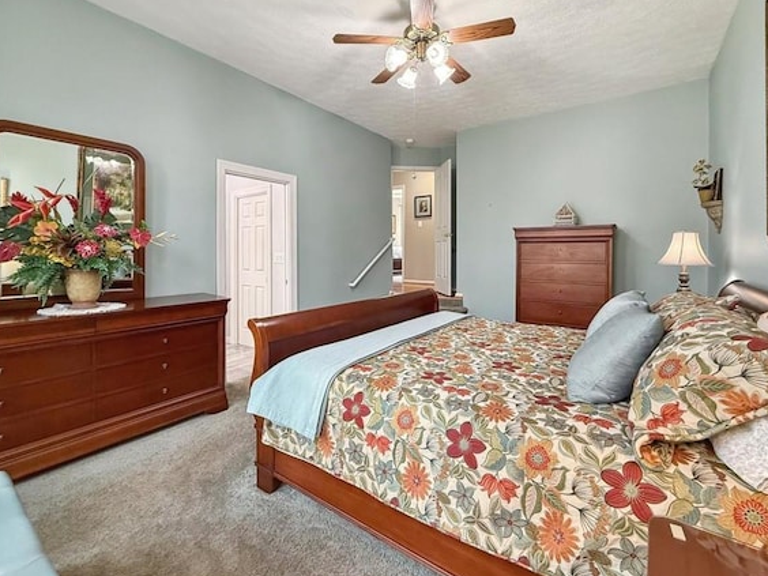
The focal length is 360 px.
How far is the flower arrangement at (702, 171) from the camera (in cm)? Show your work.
Edge pixels: (702, 158), (702, 187)
Actual size ≈ 24.1 cm
Apparent size = 187 − 158 = 29 px
Depth = focal length × actual size / apparent size = 360 × 24.1 / 29 = 299.2 cm
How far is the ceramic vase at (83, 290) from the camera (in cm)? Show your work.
Edge pixels: (65, 288), (102, 288)
Actual size ≈ 21.5 cm
Apparent size = 102 − 65 = 37 px
Depth = focal length × actual size / apparent size = 360 × 21.5 / 37 = 209.2 cm
